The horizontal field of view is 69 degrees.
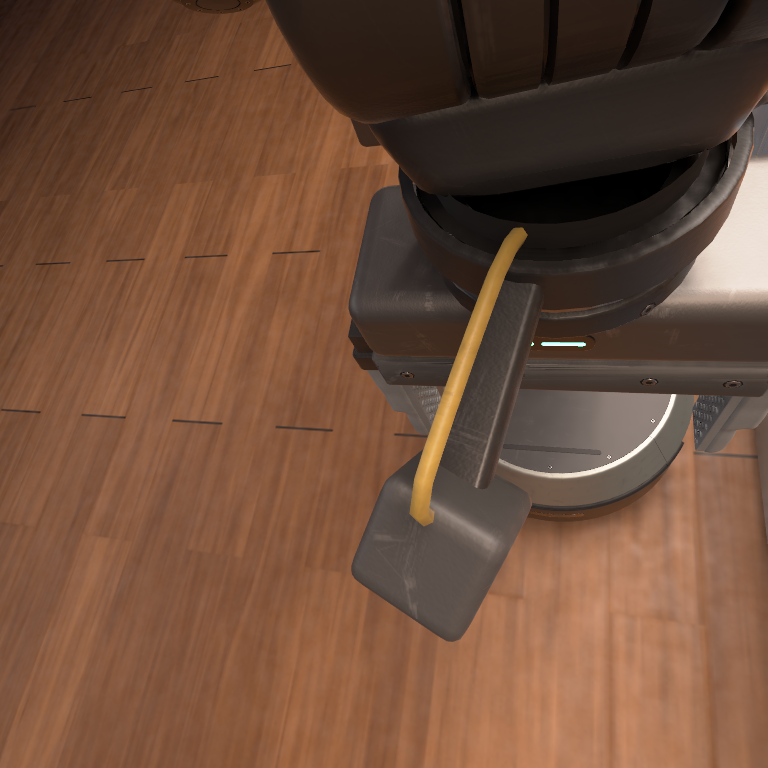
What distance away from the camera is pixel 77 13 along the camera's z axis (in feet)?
10.314

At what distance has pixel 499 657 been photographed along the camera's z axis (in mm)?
1204

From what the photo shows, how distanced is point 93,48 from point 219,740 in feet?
10.698

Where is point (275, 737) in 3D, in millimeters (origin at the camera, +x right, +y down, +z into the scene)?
(-246, 800, 1256)

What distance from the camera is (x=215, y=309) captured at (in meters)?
1.874

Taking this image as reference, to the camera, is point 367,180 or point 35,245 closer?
point 367,180

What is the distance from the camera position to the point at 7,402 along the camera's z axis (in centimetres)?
195.2

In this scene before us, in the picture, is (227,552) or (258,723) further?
(227,552)

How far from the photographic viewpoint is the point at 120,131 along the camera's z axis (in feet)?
8.207

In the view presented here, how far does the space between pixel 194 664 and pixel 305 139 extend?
180.6cm

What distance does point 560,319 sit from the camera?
120 millimetres

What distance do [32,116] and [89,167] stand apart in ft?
2.252

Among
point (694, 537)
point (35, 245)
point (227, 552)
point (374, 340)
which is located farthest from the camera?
point (35, 245)

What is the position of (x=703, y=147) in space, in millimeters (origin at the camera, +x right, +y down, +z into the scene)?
(56, -42, 98)

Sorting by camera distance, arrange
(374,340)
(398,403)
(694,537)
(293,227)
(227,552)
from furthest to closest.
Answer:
(293,227) > (227,552) > (694,537) > (398,403) > (374,340)

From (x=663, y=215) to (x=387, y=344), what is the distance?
7.8cm

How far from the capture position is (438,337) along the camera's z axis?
15.2 centimetres

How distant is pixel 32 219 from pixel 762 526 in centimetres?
280.4

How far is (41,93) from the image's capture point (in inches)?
112.36

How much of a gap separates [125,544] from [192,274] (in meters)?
0.937

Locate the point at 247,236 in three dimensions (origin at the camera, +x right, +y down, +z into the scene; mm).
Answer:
(-488, -527, 1984)

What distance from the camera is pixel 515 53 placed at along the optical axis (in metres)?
0.067

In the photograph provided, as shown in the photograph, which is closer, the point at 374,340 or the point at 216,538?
the point at 374,340
